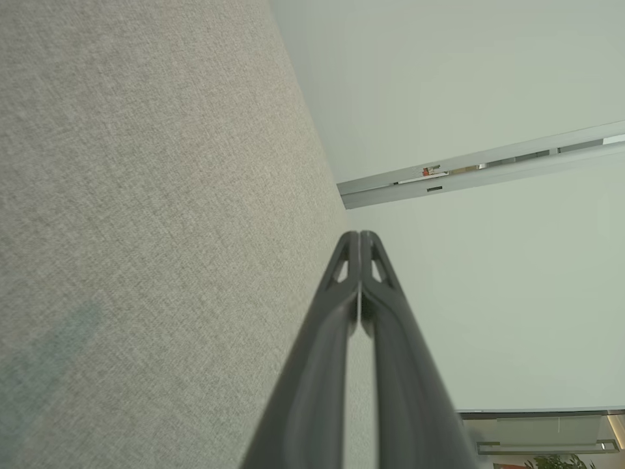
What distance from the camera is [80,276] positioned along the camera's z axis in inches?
5.69

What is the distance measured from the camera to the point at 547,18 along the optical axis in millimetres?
474

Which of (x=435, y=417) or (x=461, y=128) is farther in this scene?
(x=461, y=128)

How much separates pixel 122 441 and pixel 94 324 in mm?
56

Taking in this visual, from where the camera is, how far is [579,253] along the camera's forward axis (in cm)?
69.3

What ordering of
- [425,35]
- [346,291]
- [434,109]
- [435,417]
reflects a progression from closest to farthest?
[435,417] < [346,291] < [425,35] < [434,109]

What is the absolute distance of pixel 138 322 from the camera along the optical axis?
164mm

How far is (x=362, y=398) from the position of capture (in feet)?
1.252

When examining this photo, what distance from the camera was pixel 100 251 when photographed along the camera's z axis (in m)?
0.153

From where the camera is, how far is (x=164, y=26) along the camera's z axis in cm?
20.3

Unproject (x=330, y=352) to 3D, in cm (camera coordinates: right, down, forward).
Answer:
(0.4, 2.4, 6.5)

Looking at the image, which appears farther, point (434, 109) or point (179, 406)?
point (434, 109)

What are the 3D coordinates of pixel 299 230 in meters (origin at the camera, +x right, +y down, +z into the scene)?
(-0.012, -0.005, 0.316)

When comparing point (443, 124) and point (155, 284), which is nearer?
point (155, 284)

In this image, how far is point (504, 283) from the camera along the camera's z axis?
0.805 meters

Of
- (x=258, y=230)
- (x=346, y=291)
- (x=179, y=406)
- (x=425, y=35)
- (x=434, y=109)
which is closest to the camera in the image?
(x=346, y=291)

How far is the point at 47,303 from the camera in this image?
0.438 feet

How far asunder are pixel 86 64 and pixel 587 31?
0.717 m

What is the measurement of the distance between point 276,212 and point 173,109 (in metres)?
0.114

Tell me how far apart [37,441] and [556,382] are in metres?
1.305

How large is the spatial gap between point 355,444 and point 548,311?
0.776 m

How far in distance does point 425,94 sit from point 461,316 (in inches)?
25.54

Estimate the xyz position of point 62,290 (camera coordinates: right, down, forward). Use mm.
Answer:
(-102, 23, 138)
